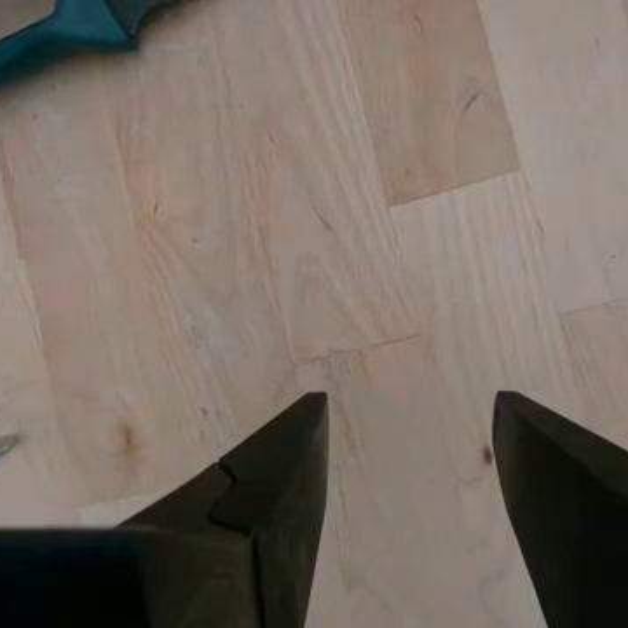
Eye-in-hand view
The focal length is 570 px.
What lateral and vertical jog brings the TCP onto the line toward the shears at (20, 42) (cm)?
left 14 cm, up 8 cm
How far is the shears at (20, 42) beyond where the jaws currently end, along the gripper axis (cm)?
approx. 14 cm
